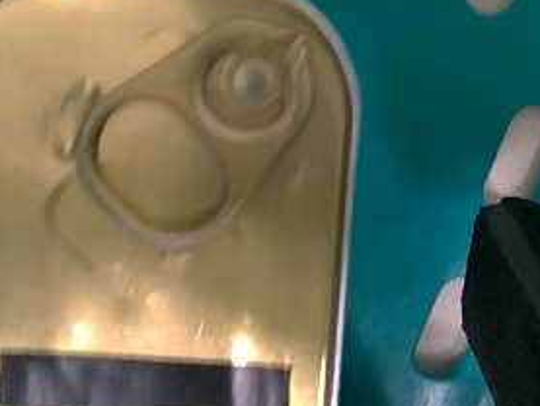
[request] Length of the straight line joining point 193,328 and point 285,354? (Unit: inches) Leave out the unit.
[reply] 0.5
[request] Length of the straight line joining point 209,125 and point 86,151? (Unit: inches) Leave out the unit.
[reply] 0.7
[request] Length of the straight line joining point 478,106 and point 227,145? (Unit: inches) Leave out the unit.
[reply] 2.7
[request] Measured from the camera, is point 427,145 farther than point 209,125?
[reply] yep
